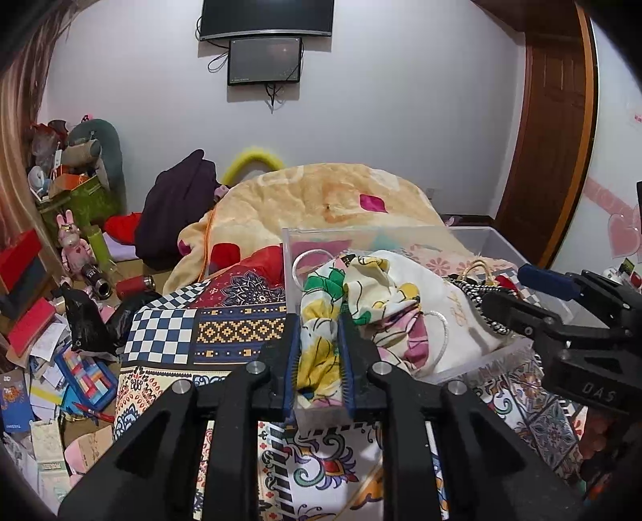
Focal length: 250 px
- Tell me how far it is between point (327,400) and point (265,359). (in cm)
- 3 cm
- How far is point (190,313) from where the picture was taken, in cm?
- 23 cm
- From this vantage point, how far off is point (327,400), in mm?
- 87 mm
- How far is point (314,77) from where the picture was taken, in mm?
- 1127 mm
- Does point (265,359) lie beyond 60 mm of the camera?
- yes
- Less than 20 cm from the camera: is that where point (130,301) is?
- no
